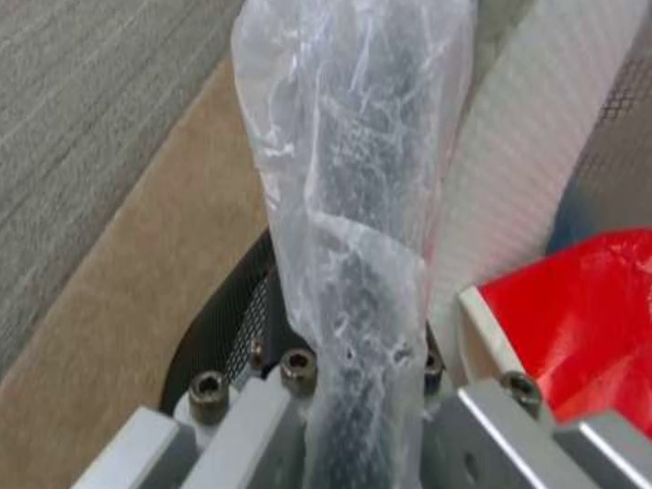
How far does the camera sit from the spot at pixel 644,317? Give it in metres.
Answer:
Estimated at 0.138 m.
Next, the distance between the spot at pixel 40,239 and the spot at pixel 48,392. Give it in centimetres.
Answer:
Straight line: 14.8 cm.
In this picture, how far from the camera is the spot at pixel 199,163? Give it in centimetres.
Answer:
About 58.4 cm.
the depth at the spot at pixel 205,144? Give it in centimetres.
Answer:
Roughly 60.8 cm.
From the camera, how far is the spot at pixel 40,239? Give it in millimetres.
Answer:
458 mm from the camera.
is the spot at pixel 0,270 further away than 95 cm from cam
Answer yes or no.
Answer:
no
